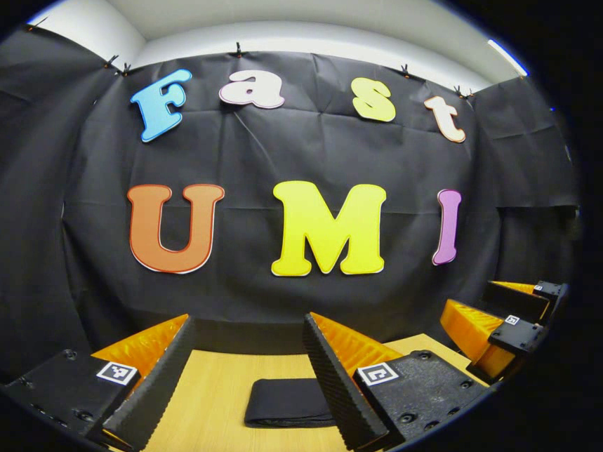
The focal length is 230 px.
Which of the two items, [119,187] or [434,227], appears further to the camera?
[434,227]

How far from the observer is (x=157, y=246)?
0.523 meters

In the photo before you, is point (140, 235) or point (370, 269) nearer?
point (140, 235)

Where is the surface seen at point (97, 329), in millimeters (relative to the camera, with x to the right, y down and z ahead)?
(-686, 428, 458)

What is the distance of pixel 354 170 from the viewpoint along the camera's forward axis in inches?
24.82

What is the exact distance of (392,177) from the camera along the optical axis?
657 millimetres

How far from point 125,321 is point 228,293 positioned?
394mm

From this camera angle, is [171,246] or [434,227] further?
[434,227]

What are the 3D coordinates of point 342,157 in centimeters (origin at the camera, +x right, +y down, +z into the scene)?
(12.8, -22.5, 62.6)

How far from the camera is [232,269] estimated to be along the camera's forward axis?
0.557 m

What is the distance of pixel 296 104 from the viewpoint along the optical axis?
61.1 cm

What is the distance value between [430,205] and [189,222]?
776 mm

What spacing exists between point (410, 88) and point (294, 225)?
0.828m

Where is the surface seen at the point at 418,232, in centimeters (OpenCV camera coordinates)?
(40.1, 2.4, 68.8)

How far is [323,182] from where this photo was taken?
613mm

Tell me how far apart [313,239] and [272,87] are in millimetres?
564

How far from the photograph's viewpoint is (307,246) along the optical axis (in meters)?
0.607

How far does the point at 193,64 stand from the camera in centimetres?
54.5

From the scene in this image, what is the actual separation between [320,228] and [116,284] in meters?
0.639

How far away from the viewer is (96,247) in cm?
46.7

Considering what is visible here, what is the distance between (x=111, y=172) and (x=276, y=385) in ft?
2.868
